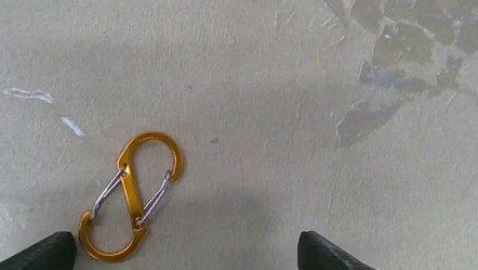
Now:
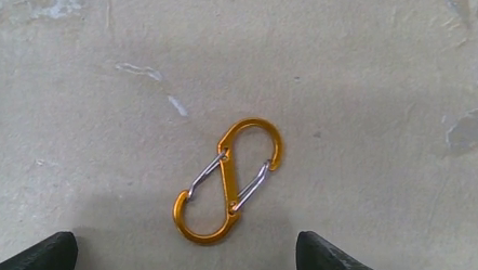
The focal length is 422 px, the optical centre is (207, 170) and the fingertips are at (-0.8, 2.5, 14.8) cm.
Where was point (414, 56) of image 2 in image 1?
[299, 57]
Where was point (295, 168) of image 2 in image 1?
[197, 176]
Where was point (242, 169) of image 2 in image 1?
[144, 182]
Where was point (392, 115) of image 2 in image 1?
[284, 114]
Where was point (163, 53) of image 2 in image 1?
[52, 75]
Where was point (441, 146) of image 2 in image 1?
[332, 139]
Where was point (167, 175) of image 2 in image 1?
[69, 197]
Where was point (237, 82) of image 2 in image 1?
[130, 97]
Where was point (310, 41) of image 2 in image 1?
[199, 50]
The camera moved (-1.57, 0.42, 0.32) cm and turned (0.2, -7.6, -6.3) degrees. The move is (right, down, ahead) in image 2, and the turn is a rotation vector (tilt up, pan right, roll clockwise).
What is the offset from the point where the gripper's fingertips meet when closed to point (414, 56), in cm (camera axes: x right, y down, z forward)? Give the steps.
In image 1: (299, 57)
Lens distortion: small
Without the rotation = (299, 57) rotated by (-0.2, 7.6, 6.3) degrees = (372, 68)
Disparity in x = 372 - 414 = -42 px
Pixels from centre = 372 - 207 = 165 px
Depth = (focal length × move right - pixels from centre × move ahead) / disparity = (422 × (-1.57) - 165 × 0.32) / (-42) = (-662.54 - 52.8) / (-42) = -715.34 / (-42) = 17.0 cm
Right of the camera = (x - centre x) × depth / focal length = (414 - 207) × 17.0 / 422 = 8.3 cm
Down from the camera = (y - centre y) × depth / focal length = (56 - 170) × 17.0 / 422 = -4.6 cm
From the fingertips = (right, down, depth) - fingertips = (8.3, -4.6, 17.0) - (-0.8, 2.5, 14.8) = (9.1, -7.1, 2.2) cm
Between the fingers? no
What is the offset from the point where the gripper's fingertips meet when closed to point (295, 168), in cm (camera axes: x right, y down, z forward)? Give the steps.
In image 1: (197, 176)
Lens distortion: small
Without the rotation = (197, 176) rotated by (-0.2, 7.6, 6.3) degrees = (252, 179)
Disparity in x = 252 - 295 = -43 px
Pixels from centre = 252 - 207 = 45 px
Depth = (focal length × move right - pixels from centre × move ahead) / disparity = (422 × (-1.57) - 45 × 0.32) / (-43) = (-662.54 - 14.4) / (-43) = -676.94 / (-43) = 15.7 cm
Right of the camera = (x - centre x) × depth / focal length = (295 - 207) × 15.7 / 422 = 3.3 cm
Down from the camera = (y - centre y) × depth / focal length = (168 - 170) × 15.7 / 422 = -0.1 cm
From the fingertips = (right, down, depth) - fingertips = (3.3, -0.1, 15.7) - (-0.8, 2.5, 14.8) = (4.1, -2.6, 0.9) cm
Between the fingers? no
